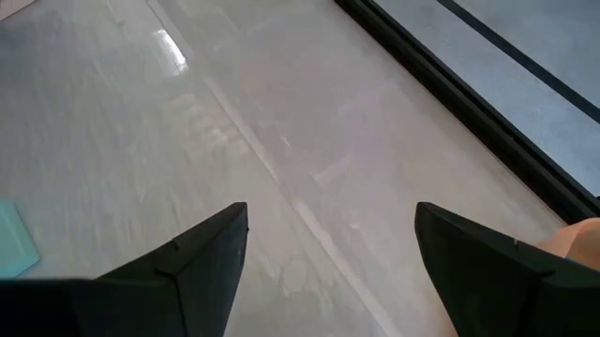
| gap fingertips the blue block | 10.2 inches |
